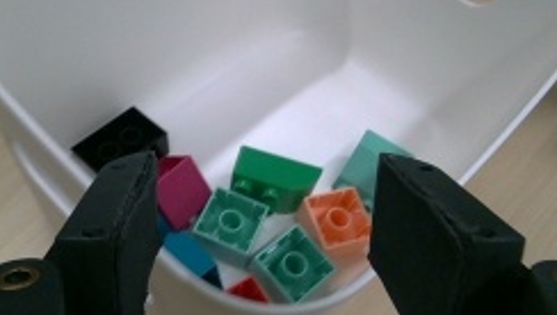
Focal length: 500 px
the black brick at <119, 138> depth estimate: 282 mm
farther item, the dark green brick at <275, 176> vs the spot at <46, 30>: The dark green brick at <275, 176>
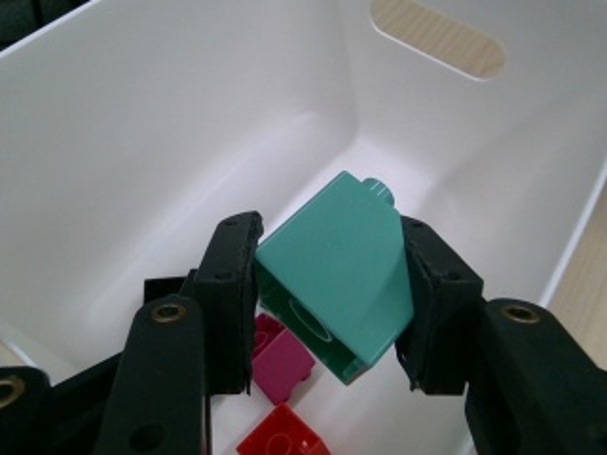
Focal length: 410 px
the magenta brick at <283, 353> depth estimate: 209 mm
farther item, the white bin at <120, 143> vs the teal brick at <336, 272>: The white bin
